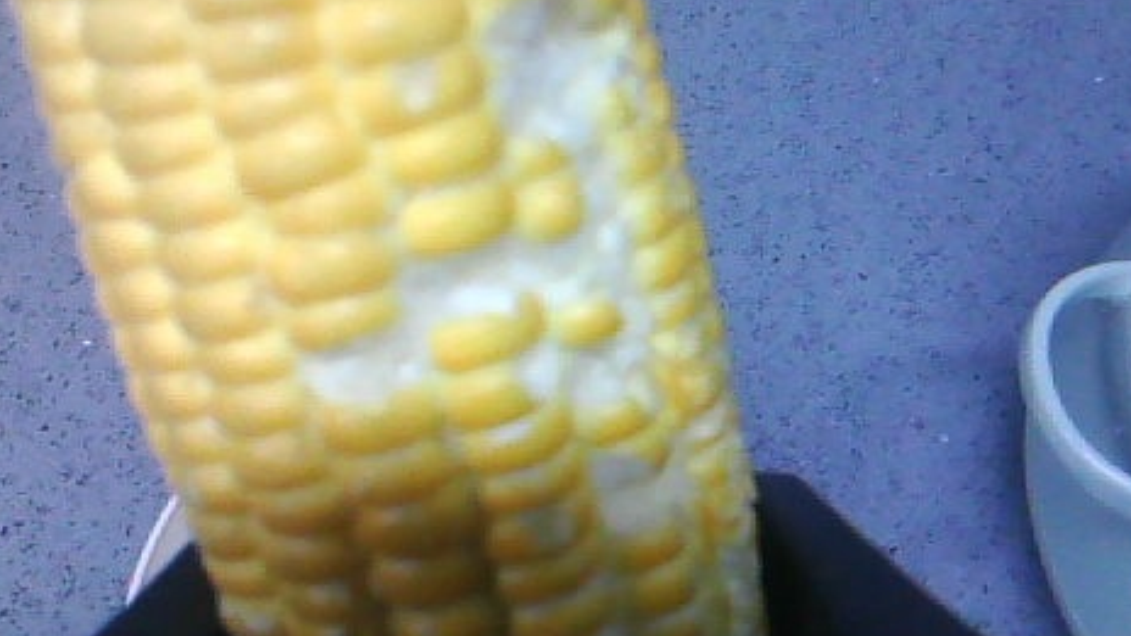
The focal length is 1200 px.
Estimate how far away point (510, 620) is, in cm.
8.4
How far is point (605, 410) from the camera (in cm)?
8.3
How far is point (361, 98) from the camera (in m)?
0.074
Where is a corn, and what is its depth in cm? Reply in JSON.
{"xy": [352, 91], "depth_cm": 7.4}
